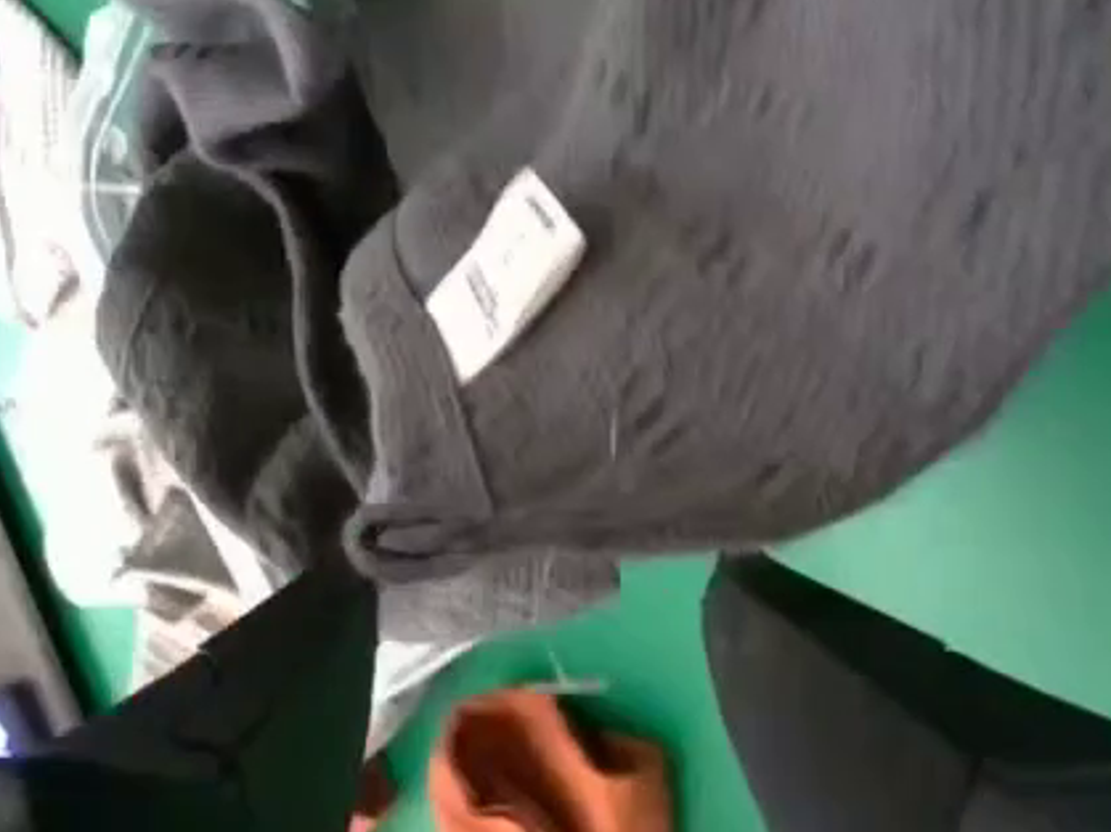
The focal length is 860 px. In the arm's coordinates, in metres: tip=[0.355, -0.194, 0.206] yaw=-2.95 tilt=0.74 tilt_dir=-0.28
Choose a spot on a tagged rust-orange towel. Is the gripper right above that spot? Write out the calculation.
Tagged rust-orange towel: pixel (547, 788)
Going straight down, the gripper lands at: (902, 482)
Gap right in the image: about -0.124 m
Gap up in the image: about -0.127 m
Image right, in the arm's axes = (cos(yaw), sin(yaw)) = (cos(-2.95), sin(-2.95)) = (-0.982, -0.190)
Image up, in the arm's axes = (-sin(yaw), cos(yaw)) = (0.190, -0.982)
Move = gap right * image right + gap up * image up = -0.124 * (-0.982, -0.190) + (-0.127) * (0.190, -0.982) = (0.098, 0.148) m
Goal = tip + move = (0.355, -0.194) + (0.098, 0.148) = (0.453, -0.046) m
Length of the move = sqrt(0.098^2 + 0.148^2) = 0.178 m
Lined up (within 0.02 m)? 0.178 >= 0.02, so no
